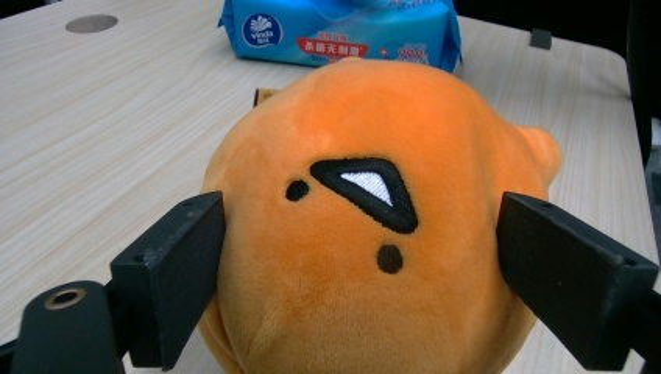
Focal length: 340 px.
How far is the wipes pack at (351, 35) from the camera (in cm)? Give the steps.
Actual size ≈ 20.0 cm
Opposite edges: (228, 35), (459, 35)
Size in the image = 459 − 228 = 231 px
Distance = focal length × actual size ÷ size in the image = 340 × 20.0 ÷ 231 = 29.4 cm
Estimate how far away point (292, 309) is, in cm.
7.5
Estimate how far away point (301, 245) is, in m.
0.077
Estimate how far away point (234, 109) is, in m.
0.264
